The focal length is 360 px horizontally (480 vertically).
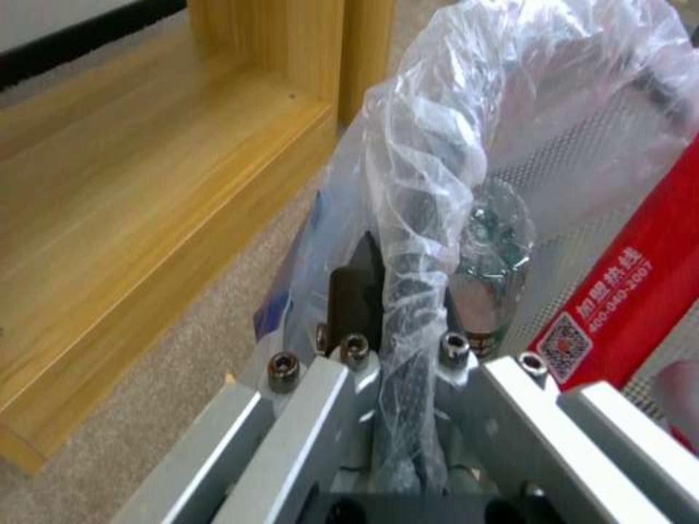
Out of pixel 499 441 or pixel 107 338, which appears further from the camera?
pixel 107 338

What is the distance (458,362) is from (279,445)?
0.169 feet

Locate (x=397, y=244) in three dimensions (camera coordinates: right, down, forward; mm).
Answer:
(15, -5, 107)

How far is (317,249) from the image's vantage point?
16.0 centimetres

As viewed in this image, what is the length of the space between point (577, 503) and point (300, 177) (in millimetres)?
613

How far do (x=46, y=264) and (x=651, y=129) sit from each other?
0.555m

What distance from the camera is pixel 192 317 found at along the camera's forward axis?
50.6 cm

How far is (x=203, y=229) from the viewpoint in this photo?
18.63 inches

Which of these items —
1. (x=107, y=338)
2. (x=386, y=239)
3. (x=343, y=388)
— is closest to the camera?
(x=343, y=388)

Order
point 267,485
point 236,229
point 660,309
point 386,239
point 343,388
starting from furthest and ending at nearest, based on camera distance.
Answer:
point 236,229, point 660,309, point 386,239, point 343,388, point 267,485

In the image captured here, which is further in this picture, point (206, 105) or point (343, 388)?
point (206, 105)

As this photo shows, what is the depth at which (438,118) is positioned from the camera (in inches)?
4.35

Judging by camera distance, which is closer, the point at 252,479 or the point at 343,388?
the point at 252,479

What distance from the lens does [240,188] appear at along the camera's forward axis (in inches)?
20.16

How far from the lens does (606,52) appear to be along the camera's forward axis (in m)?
0.132

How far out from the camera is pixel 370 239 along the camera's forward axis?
0.126 metres

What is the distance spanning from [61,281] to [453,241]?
467mm

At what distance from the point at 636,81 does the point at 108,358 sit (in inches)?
19.78

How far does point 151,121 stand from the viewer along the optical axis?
57.3cm

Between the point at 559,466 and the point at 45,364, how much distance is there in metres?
0.452

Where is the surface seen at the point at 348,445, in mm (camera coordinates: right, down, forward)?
(0, 35, 93)

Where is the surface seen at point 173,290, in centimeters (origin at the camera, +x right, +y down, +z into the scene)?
(-22.9, 2.5, 46.6)

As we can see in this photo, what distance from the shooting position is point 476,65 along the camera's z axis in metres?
0.117
